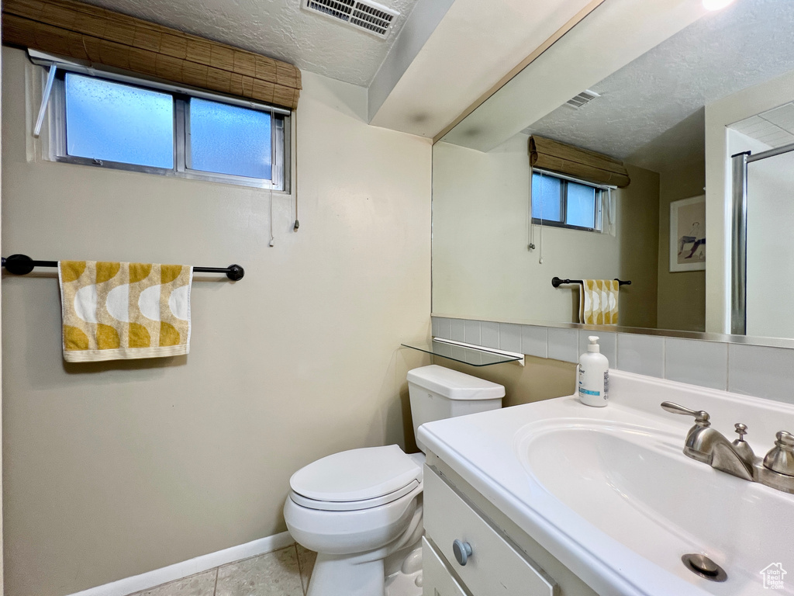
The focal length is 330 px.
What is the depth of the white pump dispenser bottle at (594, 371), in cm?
83.2
